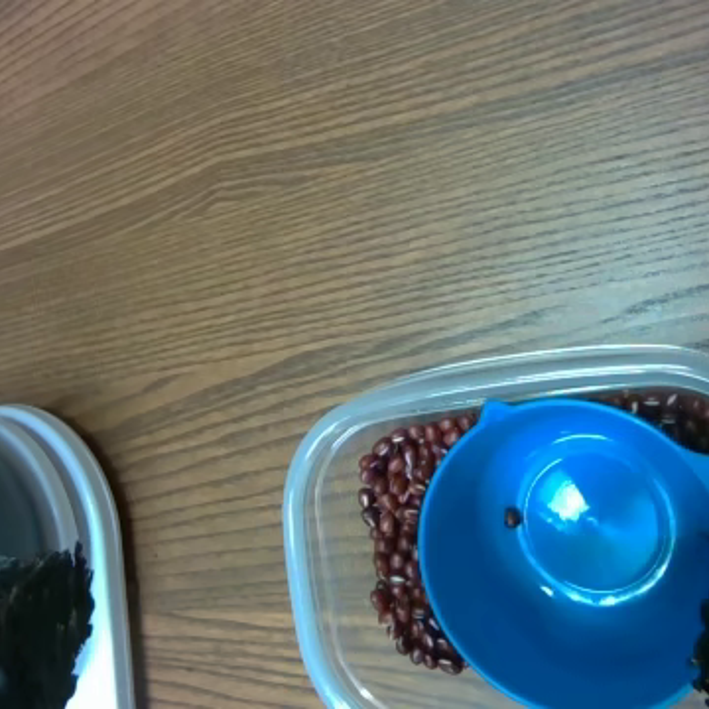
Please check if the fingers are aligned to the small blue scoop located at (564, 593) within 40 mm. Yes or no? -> no
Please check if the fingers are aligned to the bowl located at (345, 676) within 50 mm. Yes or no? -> no
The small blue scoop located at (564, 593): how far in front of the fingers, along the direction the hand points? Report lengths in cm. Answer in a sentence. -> Only counting the approach direction, the small blue scoop located at (564, 593) is forward of the fingertip plane by 7.7 cm.
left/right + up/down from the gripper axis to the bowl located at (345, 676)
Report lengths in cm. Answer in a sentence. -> To center the bowl located at (345, 676) on the tool axis, the gripper moves 2.0 cm to the left and 11.3 cm down.
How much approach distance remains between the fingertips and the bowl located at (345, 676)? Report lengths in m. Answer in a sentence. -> In the gripper's forward direction, the gap from the tips to the bowl located at (345, 676) measures 0.074 m.
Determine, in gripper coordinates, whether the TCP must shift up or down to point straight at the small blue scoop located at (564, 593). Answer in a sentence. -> To aim directly at the small blue scoop located at (564, 593), the end effector must shift, in its own frame, down.
